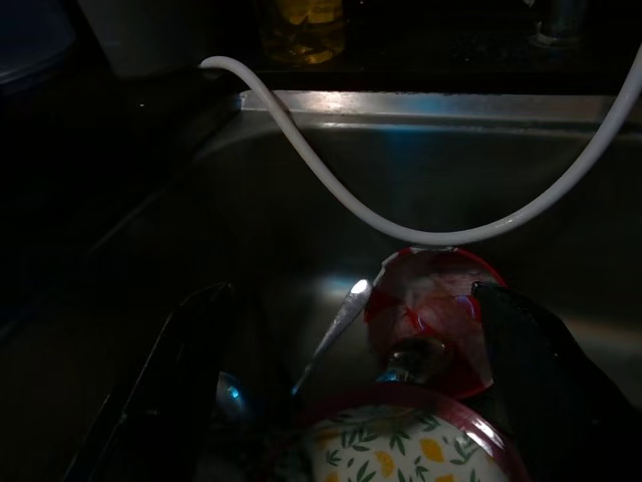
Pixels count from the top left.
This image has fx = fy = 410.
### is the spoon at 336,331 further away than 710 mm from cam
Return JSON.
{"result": false}

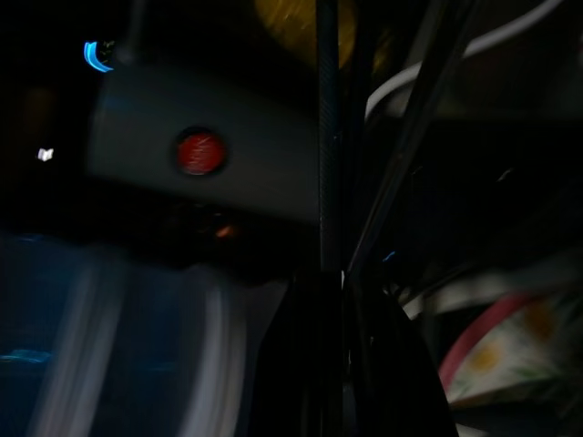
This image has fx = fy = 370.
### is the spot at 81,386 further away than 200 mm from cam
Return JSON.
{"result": true}

